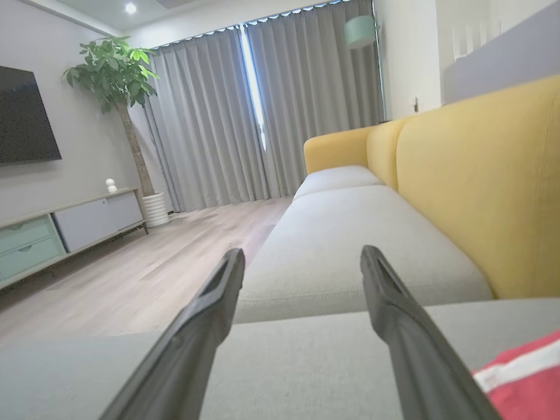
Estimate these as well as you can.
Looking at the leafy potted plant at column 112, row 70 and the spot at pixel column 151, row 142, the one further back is the spot at pixel column 151, row 142.
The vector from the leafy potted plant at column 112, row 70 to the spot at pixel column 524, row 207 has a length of 3.40 meters.
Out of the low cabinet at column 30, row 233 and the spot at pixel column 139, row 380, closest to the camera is the spot at pixel column 139, row 380.
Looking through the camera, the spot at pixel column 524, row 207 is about 0.47 meters away.
